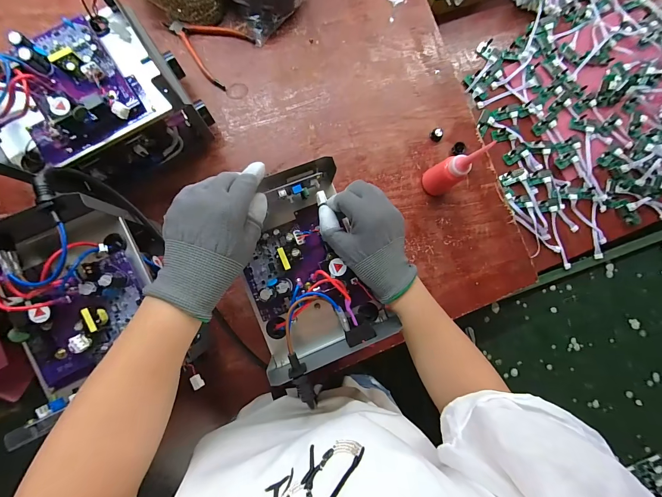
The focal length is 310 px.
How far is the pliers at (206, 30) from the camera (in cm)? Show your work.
Edges: (168, 26), (255, 43)
True size across the line of sight ≈ 15.1 cm
Size in the image = √((255 − 168)² + (43 − 26)²) = 89 px
Distance from the camera = focal length × true size ÷ size in the image = 310 × 15.1 ÷ 89 = 52.6 cm
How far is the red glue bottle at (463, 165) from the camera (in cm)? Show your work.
Edges: (422, 188), (496, 142)
True size across the line of sight ≈ 13.6 cm
Size in the image = √((496 − 422)² + (188 − 142)²) = 87 px
Distance from the camera = focal length × true size ÷ size in the image = 310 × 13.6 ÷ 87 = 48.5 cm
